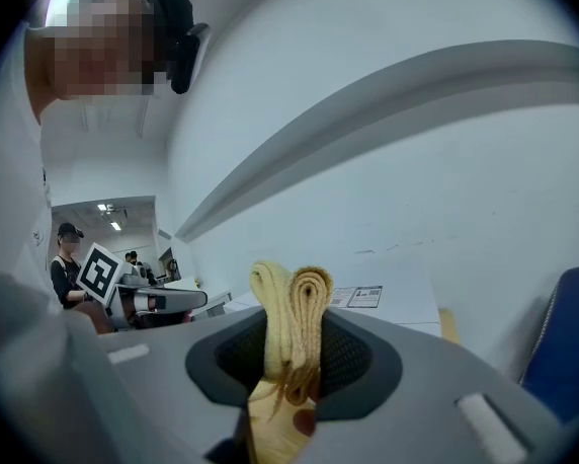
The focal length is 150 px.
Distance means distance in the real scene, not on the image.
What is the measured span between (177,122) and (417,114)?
245.9cm

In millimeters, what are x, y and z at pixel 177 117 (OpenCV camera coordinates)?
(-1512, -1531, 1512)

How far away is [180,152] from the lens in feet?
4.53

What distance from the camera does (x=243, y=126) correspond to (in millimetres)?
644

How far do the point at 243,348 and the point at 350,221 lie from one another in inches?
21.62

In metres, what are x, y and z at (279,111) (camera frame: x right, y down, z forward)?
(-0.041, -0.456, 0.497)

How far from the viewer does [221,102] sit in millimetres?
767

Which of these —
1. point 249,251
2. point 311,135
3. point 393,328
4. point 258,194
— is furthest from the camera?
point 249,251

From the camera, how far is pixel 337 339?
0.07 meters

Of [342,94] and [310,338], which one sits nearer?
[310,338]

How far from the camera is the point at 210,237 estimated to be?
140.6 cm

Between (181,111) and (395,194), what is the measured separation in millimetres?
2350

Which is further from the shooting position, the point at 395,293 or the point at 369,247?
the point at 369,247

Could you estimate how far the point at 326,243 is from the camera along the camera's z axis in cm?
62.1

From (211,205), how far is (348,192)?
3.496ft

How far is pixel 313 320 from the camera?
8.2cm

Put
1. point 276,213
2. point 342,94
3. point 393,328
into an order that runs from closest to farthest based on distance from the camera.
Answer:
point 393,328 → point 342,94 → point 276,213

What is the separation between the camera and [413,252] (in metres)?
0.41

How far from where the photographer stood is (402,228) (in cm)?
43.0

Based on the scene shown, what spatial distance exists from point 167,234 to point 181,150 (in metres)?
1.25

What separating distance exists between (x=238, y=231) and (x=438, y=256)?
1.08 metres

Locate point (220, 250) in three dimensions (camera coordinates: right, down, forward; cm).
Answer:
(-61.4, 16.4, 129.0)

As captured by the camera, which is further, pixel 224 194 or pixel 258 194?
pixel 224 194
